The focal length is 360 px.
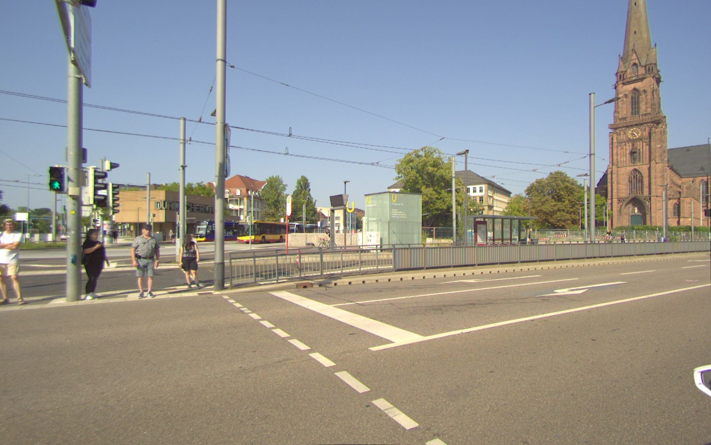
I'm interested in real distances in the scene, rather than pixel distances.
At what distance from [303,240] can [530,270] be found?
87.6 feet

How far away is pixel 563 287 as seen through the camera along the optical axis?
9252mm

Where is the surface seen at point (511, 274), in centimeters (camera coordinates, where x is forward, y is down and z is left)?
(1297, 167, -544)

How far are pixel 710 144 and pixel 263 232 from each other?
47.9 meters

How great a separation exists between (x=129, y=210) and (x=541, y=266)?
196 feet

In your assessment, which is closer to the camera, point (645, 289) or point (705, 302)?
point (705, 302)

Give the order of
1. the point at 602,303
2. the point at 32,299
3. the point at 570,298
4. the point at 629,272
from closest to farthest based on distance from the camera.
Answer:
1. the point at 602,303
2. the point at 570,298
3. the point at 32,299
4. the point at 629,272

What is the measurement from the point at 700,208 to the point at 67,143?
46.2 meters

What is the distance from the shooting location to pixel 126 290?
376 inches

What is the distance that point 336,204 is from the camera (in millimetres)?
22707

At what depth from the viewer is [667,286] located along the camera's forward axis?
31.0 ft

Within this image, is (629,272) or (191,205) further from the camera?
(191,205)

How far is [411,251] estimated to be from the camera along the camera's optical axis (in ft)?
44.1

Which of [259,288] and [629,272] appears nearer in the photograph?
[259,288]

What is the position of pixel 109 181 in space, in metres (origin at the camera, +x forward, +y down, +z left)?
(16.14, -1.87, 11.02)

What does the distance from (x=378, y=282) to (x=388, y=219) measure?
15425 millimetres

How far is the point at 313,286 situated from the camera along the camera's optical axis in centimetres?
1009

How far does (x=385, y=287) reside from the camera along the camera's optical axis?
9.55 metres

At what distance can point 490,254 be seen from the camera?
1584cm

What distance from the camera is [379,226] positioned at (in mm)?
26836

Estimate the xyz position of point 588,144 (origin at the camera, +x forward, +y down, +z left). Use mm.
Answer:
(20578, -4375, -12991)

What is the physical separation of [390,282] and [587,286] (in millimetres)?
5161

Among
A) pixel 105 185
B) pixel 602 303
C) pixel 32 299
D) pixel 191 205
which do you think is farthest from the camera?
pixel 191 205
